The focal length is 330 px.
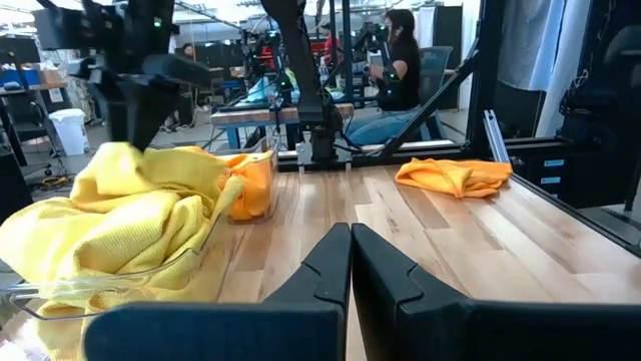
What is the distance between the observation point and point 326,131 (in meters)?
0.723

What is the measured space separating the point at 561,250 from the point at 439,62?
195.2 centimetres

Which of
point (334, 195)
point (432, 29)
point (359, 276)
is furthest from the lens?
point (432, 29)

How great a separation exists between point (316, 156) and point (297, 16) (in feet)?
0.970

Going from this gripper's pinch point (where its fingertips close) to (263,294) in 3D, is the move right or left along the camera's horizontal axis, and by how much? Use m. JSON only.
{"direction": "left", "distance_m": 0.077}

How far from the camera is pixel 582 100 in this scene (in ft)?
2.426

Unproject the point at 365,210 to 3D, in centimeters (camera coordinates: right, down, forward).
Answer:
(7.0, 4.3, 54.4)

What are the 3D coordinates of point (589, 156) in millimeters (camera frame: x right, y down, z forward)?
(636, -65, 766)

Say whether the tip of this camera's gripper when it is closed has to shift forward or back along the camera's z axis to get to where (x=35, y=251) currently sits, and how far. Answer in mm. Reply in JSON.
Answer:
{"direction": "forward", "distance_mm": 154}

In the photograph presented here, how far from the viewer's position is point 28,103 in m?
3.264

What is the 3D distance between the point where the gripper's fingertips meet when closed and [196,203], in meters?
0.241

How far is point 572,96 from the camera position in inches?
29.66

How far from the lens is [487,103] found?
0.706 meters

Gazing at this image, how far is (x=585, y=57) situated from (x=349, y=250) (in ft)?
3.123

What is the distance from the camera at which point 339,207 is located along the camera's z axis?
563 mm

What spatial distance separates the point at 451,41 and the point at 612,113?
3.161 m

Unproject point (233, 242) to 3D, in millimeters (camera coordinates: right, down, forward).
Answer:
(-131, 85, 478)

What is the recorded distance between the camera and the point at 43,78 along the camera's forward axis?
3.119 meters

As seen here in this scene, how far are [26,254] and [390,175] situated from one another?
1.871 feet

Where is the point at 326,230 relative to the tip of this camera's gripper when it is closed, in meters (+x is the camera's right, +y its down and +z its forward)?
(-0.006, 0.050, 0.382)

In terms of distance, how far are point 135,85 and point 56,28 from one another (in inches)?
2.65

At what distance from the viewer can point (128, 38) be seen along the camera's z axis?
0.311 m

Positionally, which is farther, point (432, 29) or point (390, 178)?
point (432, 29)

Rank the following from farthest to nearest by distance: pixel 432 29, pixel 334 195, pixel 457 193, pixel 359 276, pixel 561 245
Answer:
pixel 432 29 > pixel 334 195 > pixel 457 193 > pixel 561 245 > pixel 359 276

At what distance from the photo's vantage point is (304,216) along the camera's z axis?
0.540 metres

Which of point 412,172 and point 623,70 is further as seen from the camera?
point 623,70

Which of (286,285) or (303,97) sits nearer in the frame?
(286,285)
